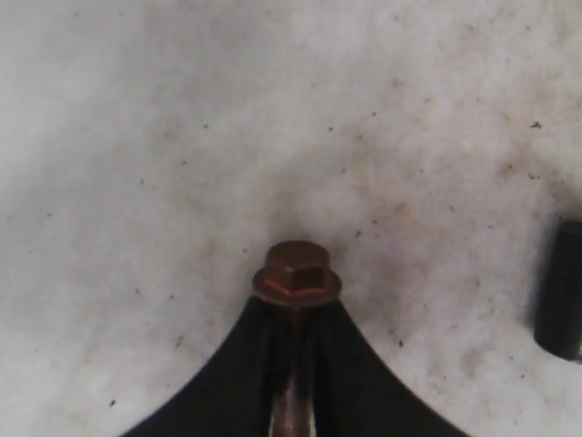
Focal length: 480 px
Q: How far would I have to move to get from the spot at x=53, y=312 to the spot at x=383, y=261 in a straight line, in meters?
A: 0.081 meters
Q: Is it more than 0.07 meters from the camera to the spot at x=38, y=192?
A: yes
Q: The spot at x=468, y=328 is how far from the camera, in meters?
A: 0.138 meters
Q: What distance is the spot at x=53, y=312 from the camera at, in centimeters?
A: 11.2 centimeters
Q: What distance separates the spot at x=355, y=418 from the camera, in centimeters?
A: 6.9 centimeters
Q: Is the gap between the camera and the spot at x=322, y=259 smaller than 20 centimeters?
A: yes
